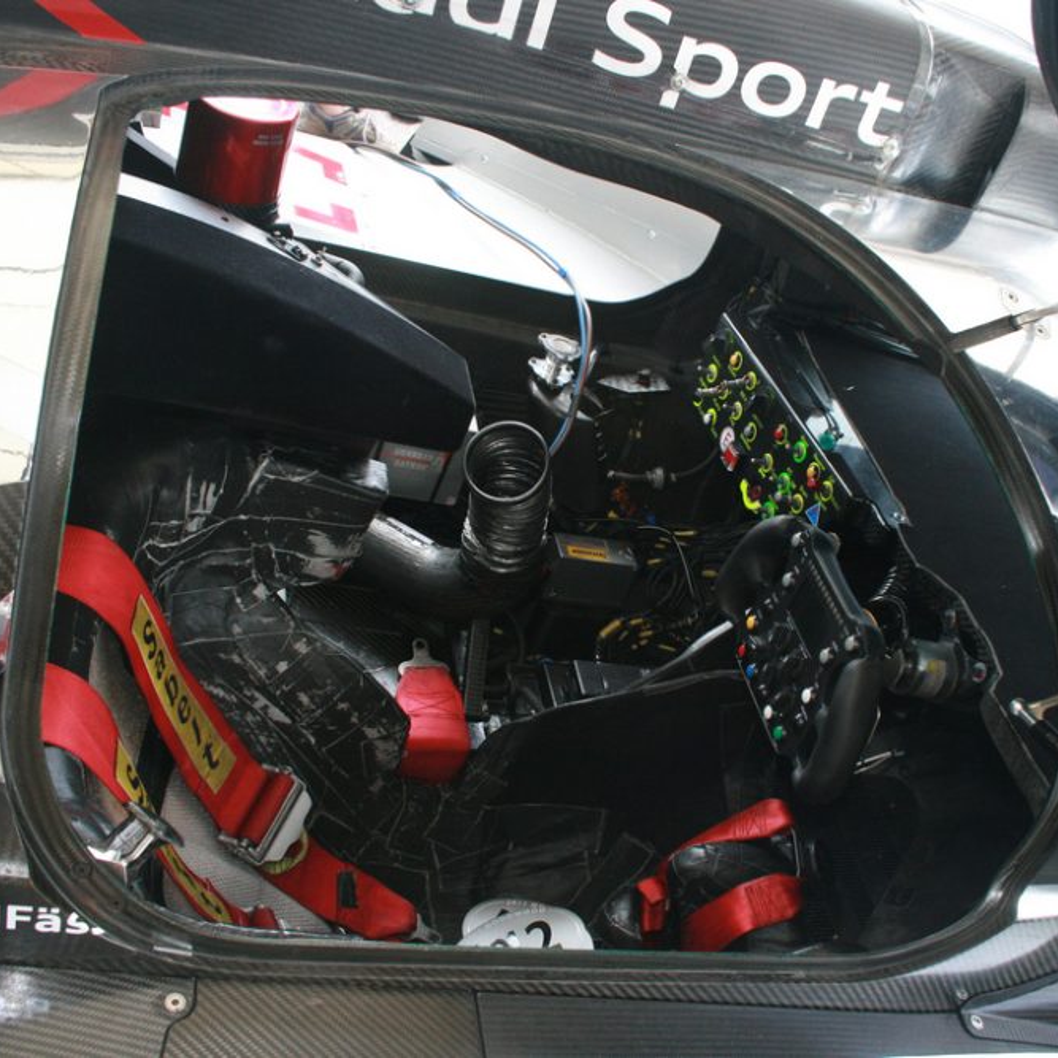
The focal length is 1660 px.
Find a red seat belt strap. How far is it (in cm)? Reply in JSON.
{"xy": [222, 754], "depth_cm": 160.6}
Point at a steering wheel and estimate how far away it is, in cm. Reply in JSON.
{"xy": [805, 649], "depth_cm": 158.6}
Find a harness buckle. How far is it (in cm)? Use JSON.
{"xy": [278, 825], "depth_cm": 162.0}
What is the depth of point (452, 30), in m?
1.409
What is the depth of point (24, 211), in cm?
120.8
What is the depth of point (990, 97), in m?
1.691
